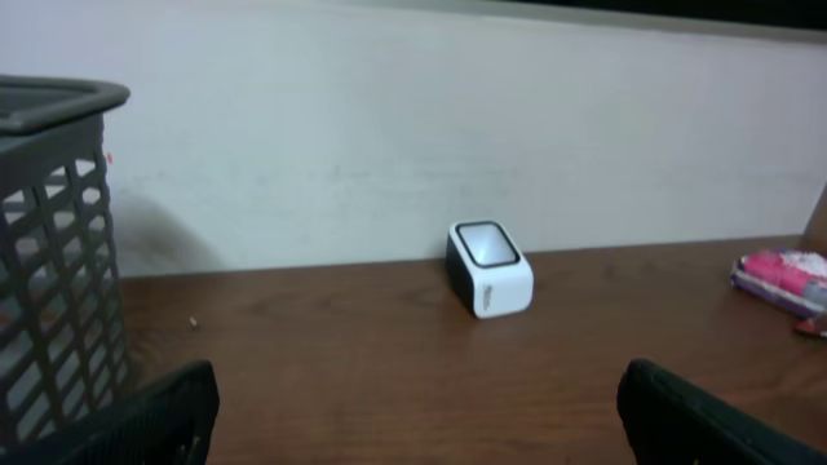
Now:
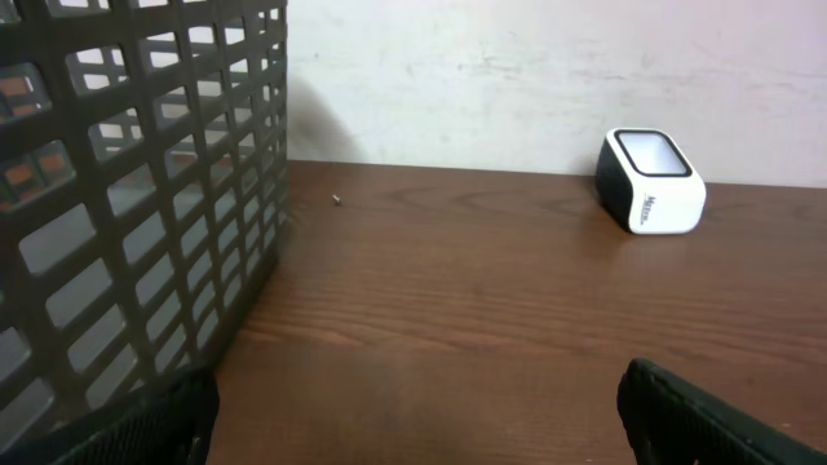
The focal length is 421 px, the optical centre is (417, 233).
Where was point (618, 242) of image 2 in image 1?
[467, 329]
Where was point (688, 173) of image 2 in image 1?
[517, 260]
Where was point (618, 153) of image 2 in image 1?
[459, 247]
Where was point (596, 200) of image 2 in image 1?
[448, 286]
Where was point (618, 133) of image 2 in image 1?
[458, 227]
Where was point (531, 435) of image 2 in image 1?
out of view
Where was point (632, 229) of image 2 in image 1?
[478, 315]
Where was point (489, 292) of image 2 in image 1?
[348, 411]
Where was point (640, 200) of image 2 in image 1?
[480, 290]
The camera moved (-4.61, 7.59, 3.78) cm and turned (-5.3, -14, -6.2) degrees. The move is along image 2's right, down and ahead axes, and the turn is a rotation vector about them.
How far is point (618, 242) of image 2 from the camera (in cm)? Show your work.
Same point in image 1: (467, 329)
Lens distortion: small
Without the rotation = (467, 329) rotated by (5.3, 14, 6.2) degrees = (565, 304)
Shift in y = 304 - 242 = 62 px
Pixels from centre = 304 - 233 = 71 px
Depth = (focal length × move down - pixels from centre × move ahead) / shift = (421 × 7.59 - 71 × 3.78) / 62 = (3195.39 - 268.38) / 62 = 2927.01 / 62 = 47.2 cm
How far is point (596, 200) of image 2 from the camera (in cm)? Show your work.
Same point in image 1: (448, 286)
Lens distortion: small
Without the rotation = (448, 286) rotated by (5.3, 14, 6.2) degrees = (551, 257)
Shift in y = 257 - 200 = 57 px
Pixels from centre = 257 - 233 = 24 px
Depth = (focal length × move down - pixels from centre × move ahead) / shift = (421 × 7.59 - 24 × 3.78) / 57 = (3195.39 - 90.72) / 57 = 3104.67 / 57 = 54.5 cm
